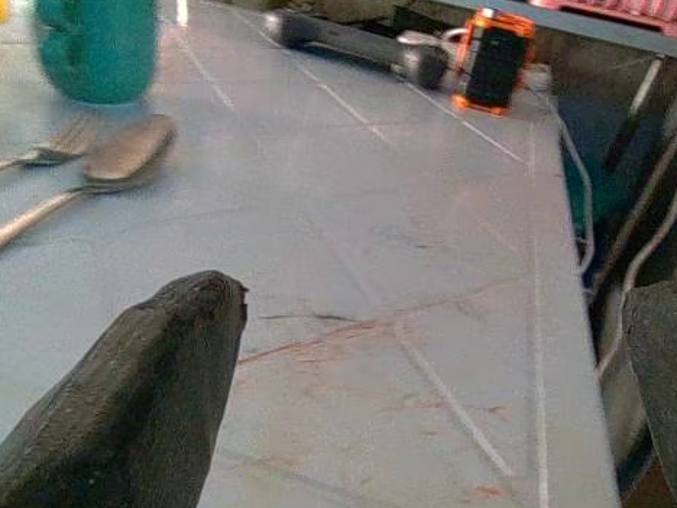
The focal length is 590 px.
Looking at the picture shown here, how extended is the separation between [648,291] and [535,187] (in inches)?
14.84

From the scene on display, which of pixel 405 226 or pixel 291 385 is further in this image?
pixel 405 226

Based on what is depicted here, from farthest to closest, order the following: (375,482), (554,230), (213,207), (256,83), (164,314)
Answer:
1. (256,83)
2. (554,230)
3. (213,207)
4. (375,482)
5. (164,314)

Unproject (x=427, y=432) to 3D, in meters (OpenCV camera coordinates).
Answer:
(0.033, 0.065, 0.214)

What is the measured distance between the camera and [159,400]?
0.069 meters

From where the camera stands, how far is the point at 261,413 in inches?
8.19

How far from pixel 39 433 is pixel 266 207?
0.282 meters

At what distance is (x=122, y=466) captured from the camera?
62 mm

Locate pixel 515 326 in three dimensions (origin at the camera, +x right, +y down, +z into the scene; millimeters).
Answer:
(87, 35, 283)

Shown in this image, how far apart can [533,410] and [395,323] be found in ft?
0.229

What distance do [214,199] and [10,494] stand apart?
28.9 centimetres

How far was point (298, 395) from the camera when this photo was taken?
8.59 inches

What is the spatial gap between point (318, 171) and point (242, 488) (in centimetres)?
25.1

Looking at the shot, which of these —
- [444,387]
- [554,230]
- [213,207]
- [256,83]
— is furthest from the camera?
[256,83]

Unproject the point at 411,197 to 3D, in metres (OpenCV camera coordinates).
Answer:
(0.049, -0.037, 0.388)

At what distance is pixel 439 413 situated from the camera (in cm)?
22.3

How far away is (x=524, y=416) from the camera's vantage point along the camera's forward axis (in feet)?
0.756

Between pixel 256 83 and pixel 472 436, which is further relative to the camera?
pixel 256 83

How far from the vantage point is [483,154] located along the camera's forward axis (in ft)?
1.628

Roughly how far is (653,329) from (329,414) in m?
0.142

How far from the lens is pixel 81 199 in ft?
1.019

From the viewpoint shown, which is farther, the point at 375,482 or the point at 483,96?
the point at 483,96

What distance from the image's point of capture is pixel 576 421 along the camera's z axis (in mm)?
233
